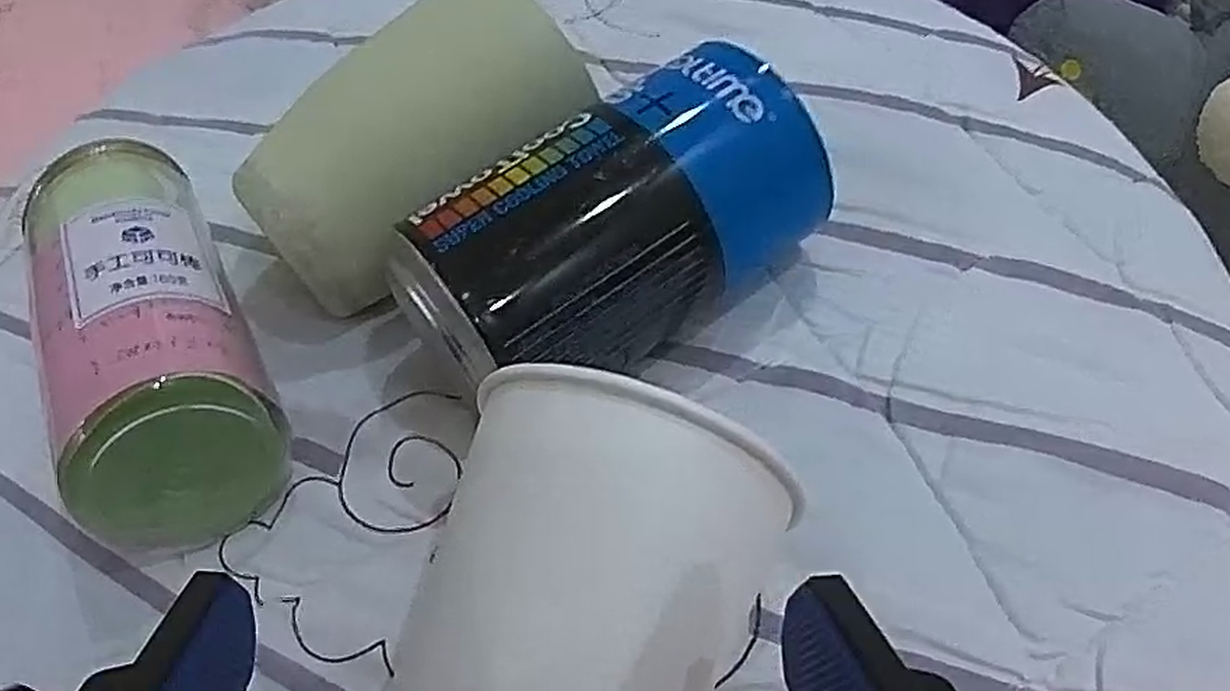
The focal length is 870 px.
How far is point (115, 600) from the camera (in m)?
0.23
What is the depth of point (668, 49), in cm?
32.6
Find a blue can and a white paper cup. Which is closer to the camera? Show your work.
Blue can: at (656, 199), depth ≈ 20.4 cm
White paper cup: at (595, 578), depth ≈ 14.2 cm
Compare the depths: 14.2 < 20.4
Answer: white paper cup
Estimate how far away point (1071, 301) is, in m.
0.22
